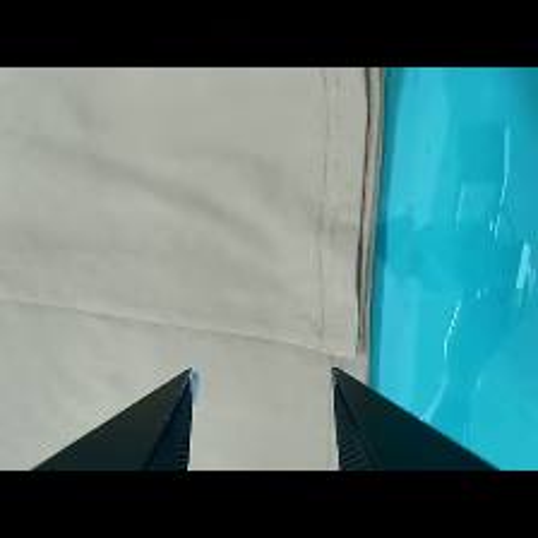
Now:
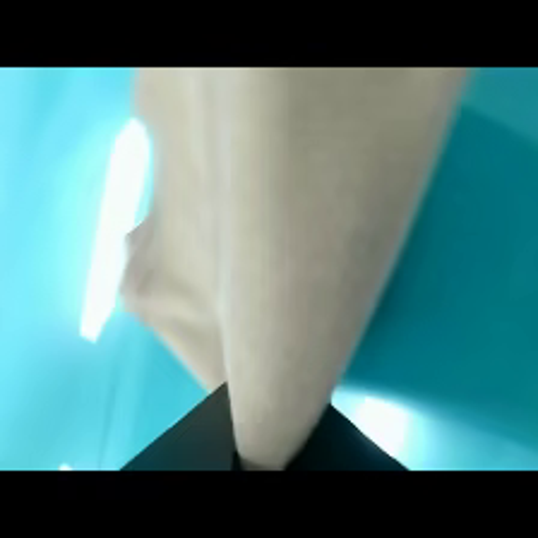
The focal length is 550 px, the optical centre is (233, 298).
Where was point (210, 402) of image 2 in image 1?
on the gripper
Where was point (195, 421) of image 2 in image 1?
on the gripper
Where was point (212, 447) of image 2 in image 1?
on the gripper
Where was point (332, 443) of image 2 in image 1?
on the gripper
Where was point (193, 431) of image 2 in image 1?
on the gripper
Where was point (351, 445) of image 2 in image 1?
on the gripper
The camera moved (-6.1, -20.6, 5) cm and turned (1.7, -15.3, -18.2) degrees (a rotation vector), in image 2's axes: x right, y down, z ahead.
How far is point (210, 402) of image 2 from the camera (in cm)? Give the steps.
Match in image 1: it moves with the camera, so can't triangulate
Estimated depth ≈ 13.9 cm
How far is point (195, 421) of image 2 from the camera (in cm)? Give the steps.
Match in image 1: it moves with the camera, so can't triangulate
Estimated depth ≈ 12.7 cm
